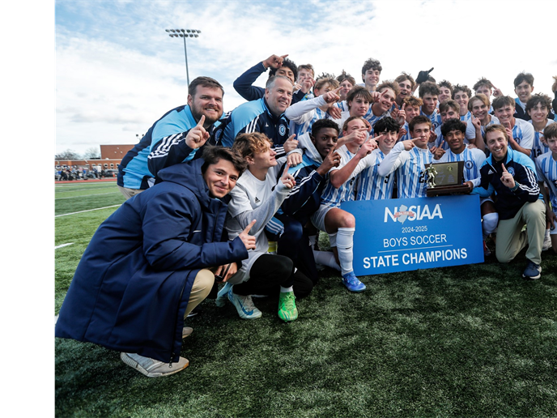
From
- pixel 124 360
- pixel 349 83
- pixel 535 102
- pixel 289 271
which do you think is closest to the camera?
pixel 124 360

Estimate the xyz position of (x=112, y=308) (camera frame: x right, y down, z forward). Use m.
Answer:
(-0.70, 0.43, 2.29)

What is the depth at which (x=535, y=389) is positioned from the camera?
6.22ft

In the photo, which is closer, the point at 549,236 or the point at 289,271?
the point at 289,271

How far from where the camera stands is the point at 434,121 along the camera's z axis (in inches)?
212

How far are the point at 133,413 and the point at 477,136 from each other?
13.8 ft

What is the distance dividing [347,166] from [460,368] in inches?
79.2

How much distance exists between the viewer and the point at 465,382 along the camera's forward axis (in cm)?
202

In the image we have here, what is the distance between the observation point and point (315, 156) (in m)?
3.90

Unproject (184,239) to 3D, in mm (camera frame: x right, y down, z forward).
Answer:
(-425, 142, 2405)

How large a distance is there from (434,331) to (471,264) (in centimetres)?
164

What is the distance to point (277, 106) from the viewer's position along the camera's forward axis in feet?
13.9

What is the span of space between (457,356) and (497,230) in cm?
217

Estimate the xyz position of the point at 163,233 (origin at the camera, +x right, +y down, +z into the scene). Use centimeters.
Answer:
(-49, 11, 229)

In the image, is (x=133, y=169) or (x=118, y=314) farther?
(x=133, y=169)

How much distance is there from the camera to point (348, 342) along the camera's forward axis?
2604 mm

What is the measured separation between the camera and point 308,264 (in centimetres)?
378

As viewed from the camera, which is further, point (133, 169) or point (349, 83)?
point (349, 83)

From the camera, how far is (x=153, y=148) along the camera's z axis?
12.2 feet

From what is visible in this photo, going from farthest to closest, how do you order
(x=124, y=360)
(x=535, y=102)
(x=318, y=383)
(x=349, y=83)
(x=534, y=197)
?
(x=349, y=83) → (x=535, y=102) → (x=534, y=197) → (x=124, y=360) → (x=318, y=383)

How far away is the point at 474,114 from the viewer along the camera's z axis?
5169 millimetres

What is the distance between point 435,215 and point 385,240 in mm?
511

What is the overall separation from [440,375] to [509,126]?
3.64m
